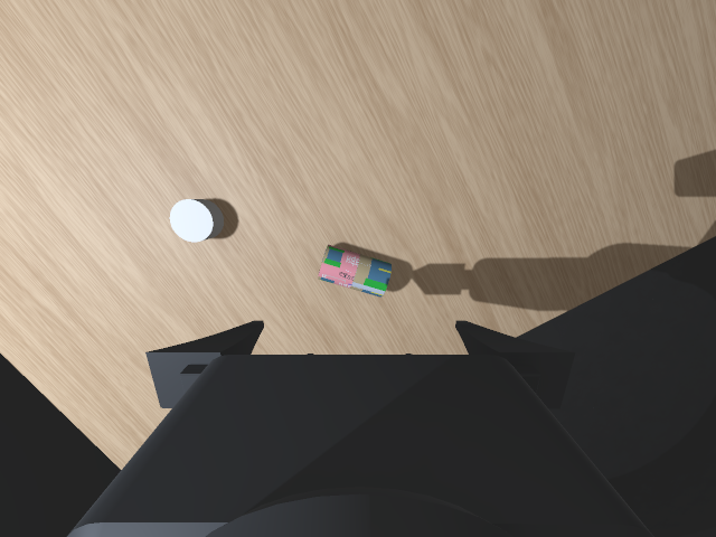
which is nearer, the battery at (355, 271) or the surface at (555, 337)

battery at (355, 271)

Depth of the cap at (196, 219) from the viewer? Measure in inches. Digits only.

9.4

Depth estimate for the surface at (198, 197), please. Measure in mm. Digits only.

254

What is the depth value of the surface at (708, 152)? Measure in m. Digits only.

0.252

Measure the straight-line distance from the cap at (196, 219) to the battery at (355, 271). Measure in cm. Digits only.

14.3

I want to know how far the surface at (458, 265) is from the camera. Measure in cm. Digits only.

27.4

